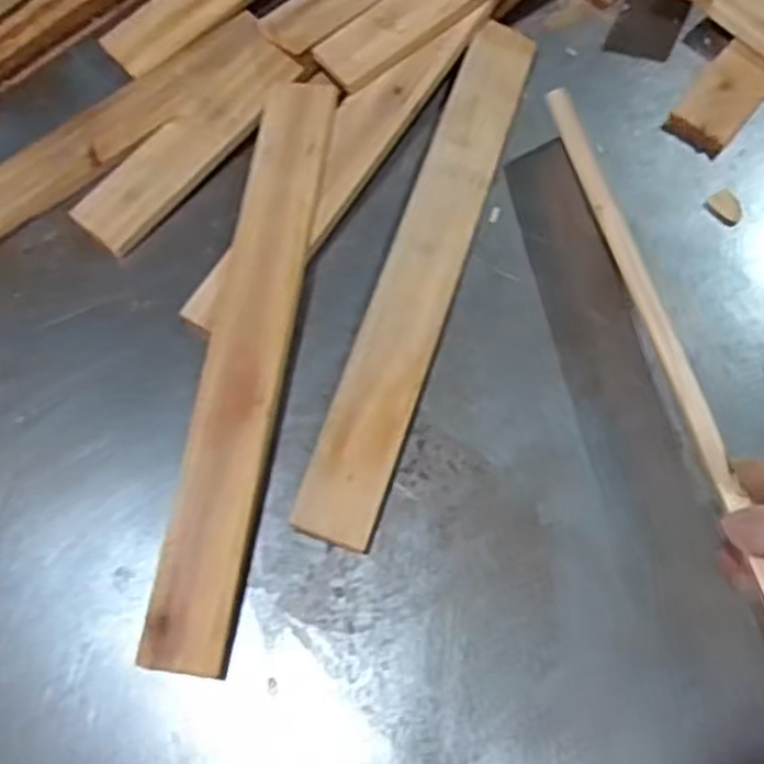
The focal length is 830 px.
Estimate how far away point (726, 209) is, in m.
0.721
